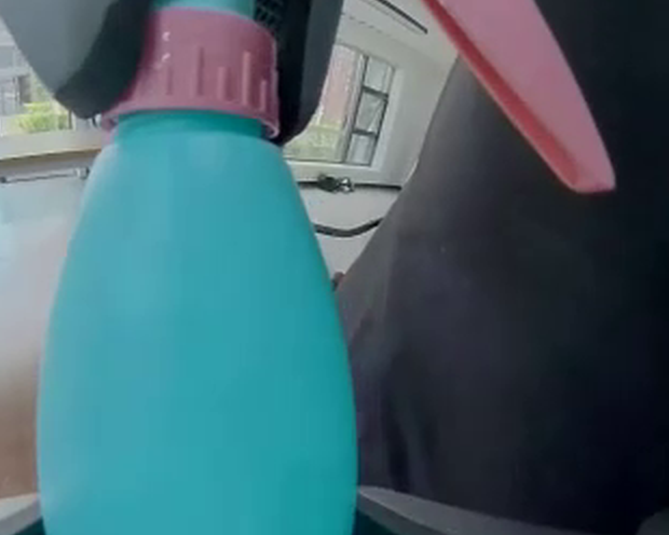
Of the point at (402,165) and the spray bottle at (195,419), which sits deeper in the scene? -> point at (402,165)
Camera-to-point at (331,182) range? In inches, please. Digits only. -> 184.8
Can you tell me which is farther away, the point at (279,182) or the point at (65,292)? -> point at (279,182)
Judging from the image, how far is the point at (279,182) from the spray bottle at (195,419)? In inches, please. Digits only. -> 2.2
